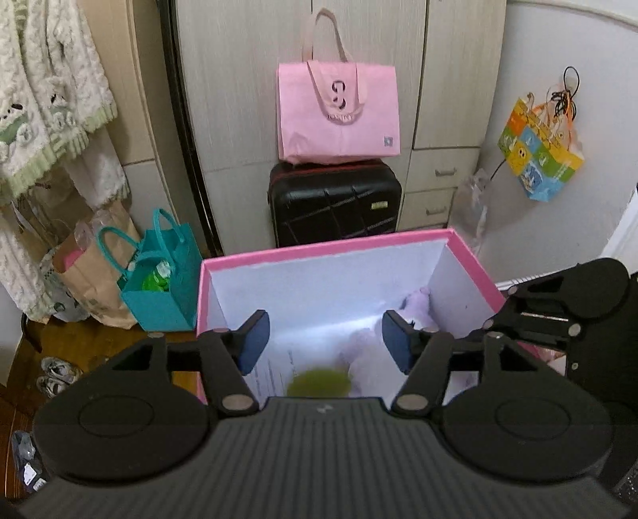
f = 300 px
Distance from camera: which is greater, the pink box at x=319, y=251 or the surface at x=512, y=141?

the surface at x=512, y=141

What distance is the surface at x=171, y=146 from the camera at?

roughly 94.3cm

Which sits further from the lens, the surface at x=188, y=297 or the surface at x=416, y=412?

the surface at x=188, y=297

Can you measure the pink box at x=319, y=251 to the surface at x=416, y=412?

roughly 16.9cm

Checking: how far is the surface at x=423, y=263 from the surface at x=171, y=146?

roughly 101.5cm

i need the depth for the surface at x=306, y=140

roughly 71.5cm

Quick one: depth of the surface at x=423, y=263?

roughly 25.6cm

